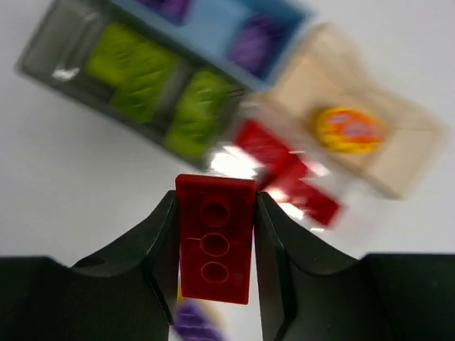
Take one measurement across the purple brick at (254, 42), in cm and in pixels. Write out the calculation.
Physical span ≈ 3.4 cm
Edges: (239, 34), (271, 52)
Apparent span = √((271 - 239)² + (52 - 34)²) = 37 px
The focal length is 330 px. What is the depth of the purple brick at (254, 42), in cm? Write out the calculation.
Depth = focal length · physical span / apparent span = 330 · 3.4 / 37 = 30.3 cm
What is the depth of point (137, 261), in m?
0.071
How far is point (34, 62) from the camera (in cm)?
29.0
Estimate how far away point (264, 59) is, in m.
0.306
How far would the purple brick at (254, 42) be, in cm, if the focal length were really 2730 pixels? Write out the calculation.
Depth = focal length · physical span / apparent span = 2730 · 3.4 / 37 = 250.9 cm
